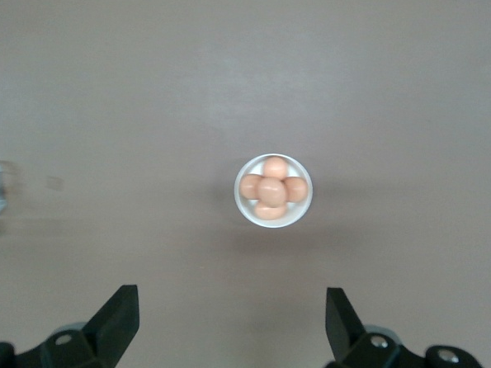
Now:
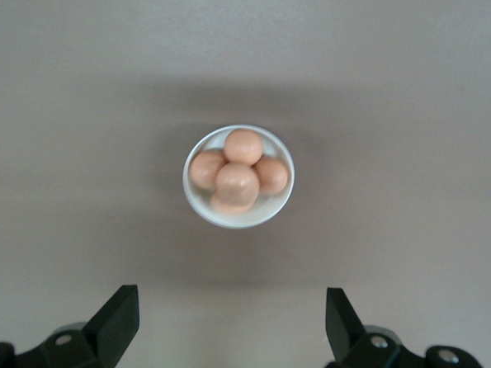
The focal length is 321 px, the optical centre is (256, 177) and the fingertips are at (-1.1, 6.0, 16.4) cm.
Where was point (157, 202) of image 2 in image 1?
[216, 217]
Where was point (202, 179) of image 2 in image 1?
[248, 191]
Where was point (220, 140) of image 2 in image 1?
[259, 167]
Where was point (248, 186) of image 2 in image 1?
[279, 193]
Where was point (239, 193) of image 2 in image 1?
[272, 196]
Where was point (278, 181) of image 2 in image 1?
[300, 191]
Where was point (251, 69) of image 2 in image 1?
[277, 120]
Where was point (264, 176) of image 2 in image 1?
[290, 188]
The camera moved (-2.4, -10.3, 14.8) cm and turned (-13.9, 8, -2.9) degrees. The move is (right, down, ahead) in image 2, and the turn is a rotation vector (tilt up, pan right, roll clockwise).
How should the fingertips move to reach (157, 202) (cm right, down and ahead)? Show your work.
Match in image 1: (216, 217)
Lens distortion: small
Corrected for the turn = (216, 217) rotated by (13.9, -8, 2.9) degrees = (169, 135)
Shift in y = 135 − 202 = -67 px
Pixels from centre = 135 − 177 = -42 px
Depth = (focal length × move down − pixels from centre × move ahead) / shift = (321 × (-10.3) − (-42) × 14.8) / (-67) = (-3306.3 − (-621.6)) / (-67) = -2684.7 / (-67) = 40.1 cm
Right of the camera = (x − centre x) × depth / focal length = (157 − 256) × 40.1 / 321 = -12.4 cm
Down from the camera = (y − centre y) × depth / focal length = (202 − 177) × 40.1 / 321 = 3.1 cm
Offset = (right, down, depth) − fingertips = (-12.4, 3.1, 40.1) − (-1.1, 6.0, 16.4) = (-11.3, -2.9, 23.7) cm
Between the fingers? no
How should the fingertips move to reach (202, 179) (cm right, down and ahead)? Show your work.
Match in image 1: (248, 191)
Lens distortion: small
Corrected for the turn = (248, 191) rotated by (13.9, -8, 2.9) degrees = (203, 110)
Shift in y = 110 − 179 = -69 px
Pixels from centre = 110 − 177 = -67 px
Depth = (focal length × move down − pixels from centre × move ahead) / shift = (321 × (-10.3) − (-67) × 14.8) / (-69) = (-3306.3 − (-991.6)) / (-69) = -2314.7 / (-69) = 33.5 cm
Right of the camera = (x − centre x) × depth / focal length = (202 − 256) × 33.5 / 321 = -5.6 cm
Down from the camera = (y − centre y) × depth / focal length = (179 − 177) × 33.5 / 321 = 0.2 cm
Offset = (right, down, depth) − fingertips = (-5.6, 0.2, 33.5) − (-1.1, 6.0, 16.4) = (-4.5, -5.8, 17.1) cm
Between the fingers? no
